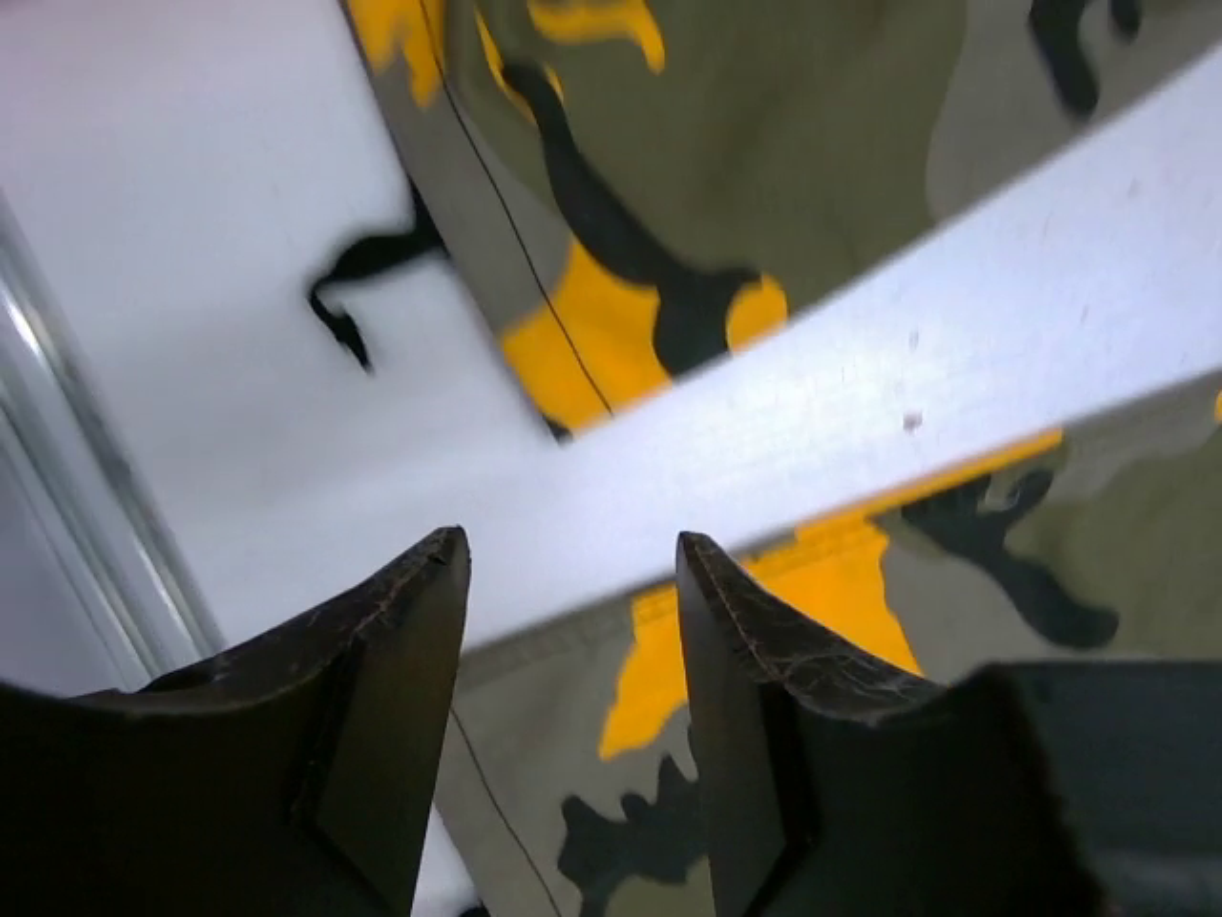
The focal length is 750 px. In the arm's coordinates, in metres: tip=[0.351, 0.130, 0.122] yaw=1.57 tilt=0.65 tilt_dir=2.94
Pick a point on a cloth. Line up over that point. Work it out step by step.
Cloth: at (764, 134)
Where the gripper would land: (536, 439)
Error right in the image ≈ 0.071 m
Error up in the image ≈ 0.095 m
Image right, in the arm's axes = (cos(yaw), sin(yaw)) = (cos(1.57), sin(1.57)) = (0.001, 1.000)
Image up, in the arm's axes = (-sin(yaw), cos(yaw)) = (-1.000, 0.001)
Move = error right × image right + error up × image up = 0.071 × (0.001, 1.000) + 0.095 × (-1.000, 0.001) = (-0.095, 0.071) m
New position = tip + move = (0.351, 0.130) + (-0.095, 0.071) = (0.256, 0.201) m
Length of the move = √((-0.095)² + 0.071²) = 0.119 m
Already lined up (within 0.02 m)? 0.119 ≥ 0.02, so no
